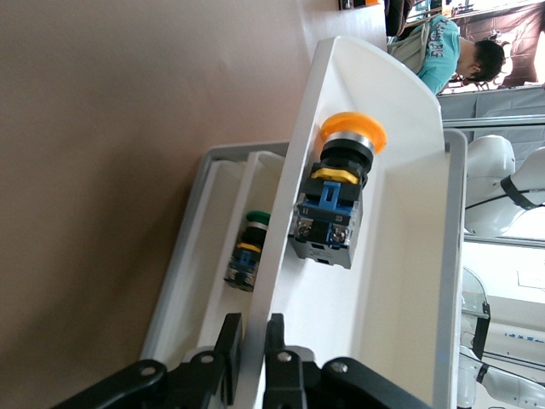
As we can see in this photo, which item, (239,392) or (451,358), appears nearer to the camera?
(239,392)

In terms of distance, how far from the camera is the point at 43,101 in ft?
0.823

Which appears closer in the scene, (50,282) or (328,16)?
(50,282)

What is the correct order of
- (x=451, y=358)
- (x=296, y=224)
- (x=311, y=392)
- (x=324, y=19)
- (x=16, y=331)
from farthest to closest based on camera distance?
(x=324, y=19) → (x=16, y=331) → (x=451, y=358) → (x=296, y=224) → (x=311, y=392)

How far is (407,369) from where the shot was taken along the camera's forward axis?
9.59 inches

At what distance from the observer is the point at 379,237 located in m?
0.283

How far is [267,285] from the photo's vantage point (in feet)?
0.483

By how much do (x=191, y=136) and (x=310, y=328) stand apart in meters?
0.272

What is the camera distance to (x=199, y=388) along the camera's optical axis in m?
0.095

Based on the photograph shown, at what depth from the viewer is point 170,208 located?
36.9 centimetres

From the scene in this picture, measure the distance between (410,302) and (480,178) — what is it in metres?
0.603

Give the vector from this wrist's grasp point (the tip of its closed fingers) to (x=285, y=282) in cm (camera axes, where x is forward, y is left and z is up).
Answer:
(2.2, -1.6, 2.0)

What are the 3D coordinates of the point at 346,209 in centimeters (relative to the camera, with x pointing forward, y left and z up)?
(16.5, -3.5, 0.0)

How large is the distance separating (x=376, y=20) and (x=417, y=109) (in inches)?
43.20

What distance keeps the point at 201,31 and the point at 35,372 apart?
0.380m

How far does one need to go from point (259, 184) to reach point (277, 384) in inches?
10.84

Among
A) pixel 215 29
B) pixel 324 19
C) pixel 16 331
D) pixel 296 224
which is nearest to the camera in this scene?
pixel 296 224

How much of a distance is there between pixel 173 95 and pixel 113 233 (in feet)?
0.531

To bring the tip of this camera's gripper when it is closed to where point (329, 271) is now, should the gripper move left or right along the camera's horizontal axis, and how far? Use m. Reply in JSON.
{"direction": "right", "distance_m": 0.047}

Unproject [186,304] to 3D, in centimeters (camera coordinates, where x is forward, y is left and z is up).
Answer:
(35.2, 9.5, -10.3)

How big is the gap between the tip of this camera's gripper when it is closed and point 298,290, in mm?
43

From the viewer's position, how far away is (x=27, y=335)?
0.823 feet

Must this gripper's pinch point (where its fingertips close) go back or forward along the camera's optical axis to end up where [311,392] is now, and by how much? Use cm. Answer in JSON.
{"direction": "back", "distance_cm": 5.7}

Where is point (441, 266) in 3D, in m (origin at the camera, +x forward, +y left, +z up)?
(0.245, -0.124, -0.043)

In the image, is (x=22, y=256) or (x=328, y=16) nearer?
(x=22, y=256)

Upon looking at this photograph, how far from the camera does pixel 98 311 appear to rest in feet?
0.985

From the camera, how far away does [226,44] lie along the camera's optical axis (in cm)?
43.8
